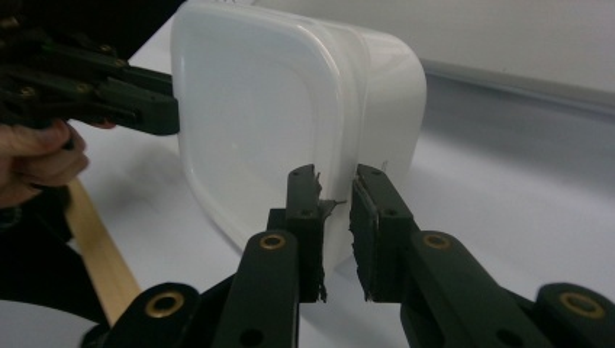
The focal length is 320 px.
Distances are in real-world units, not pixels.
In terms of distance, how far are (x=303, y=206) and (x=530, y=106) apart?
16.5 cm

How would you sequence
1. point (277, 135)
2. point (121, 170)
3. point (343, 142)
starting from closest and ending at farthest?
point (343, 142) → point (277, 135) → point (121, 170)

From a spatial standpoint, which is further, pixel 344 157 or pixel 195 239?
pixel 195 239

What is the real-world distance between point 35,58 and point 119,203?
0.144 m

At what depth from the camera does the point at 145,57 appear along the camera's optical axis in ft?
1.433

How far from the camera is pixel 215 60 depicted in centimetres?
15.5

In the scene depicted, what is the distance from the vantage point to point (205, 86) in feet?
0.548

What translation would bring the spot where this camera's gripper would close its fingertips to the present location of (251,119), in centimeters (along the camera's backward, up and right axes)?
(-3.4, 3.2, -3.4)

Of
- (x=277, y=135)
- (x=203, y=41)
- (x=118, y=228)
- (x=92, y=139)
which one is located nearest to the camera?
(x=277, y=135)

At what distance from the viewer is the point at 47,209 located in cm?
34.3

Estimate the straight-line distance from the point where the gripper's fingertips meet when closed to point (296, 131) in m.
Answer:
0.026

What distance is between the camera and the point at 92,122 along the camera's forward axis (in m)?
0.178

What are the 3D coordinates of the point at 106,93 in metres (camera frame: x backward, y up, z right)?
(-0.166, 0.043, -0.106)

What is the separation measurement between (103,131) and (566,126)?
435mm

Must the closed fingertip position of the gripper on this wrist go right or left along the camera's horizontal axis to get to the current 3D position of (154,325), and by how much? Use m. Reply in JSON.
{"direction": "left", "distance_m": 0.033}

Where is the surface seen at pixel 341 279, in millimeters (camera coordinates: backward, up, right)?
(-174, -58, 19)

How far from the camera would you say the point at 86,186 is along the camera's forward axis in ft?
1.091

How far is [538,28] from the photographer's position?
179mm

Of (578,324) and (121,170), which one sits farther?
(121,170)

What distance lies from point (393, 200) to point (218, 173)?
0.124 m

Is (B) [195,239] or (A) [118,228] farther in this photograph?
(A) [118,228]

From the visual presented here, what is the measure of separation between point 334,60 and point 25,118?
16.5cm

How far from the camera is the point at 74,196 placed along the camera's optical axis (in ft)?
1.105

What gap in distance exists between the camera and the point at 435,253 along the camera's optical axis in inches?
2.61

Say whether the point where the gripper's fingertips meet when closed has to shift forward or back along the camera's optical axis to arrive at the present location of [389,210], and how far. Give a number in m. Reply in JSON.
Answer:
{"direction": "back", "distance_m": 0.035}

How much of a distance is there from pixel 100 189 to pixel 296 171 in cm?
30.0

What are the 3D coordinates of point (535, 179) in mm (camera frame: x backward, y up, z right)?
(-157, -3, 115)
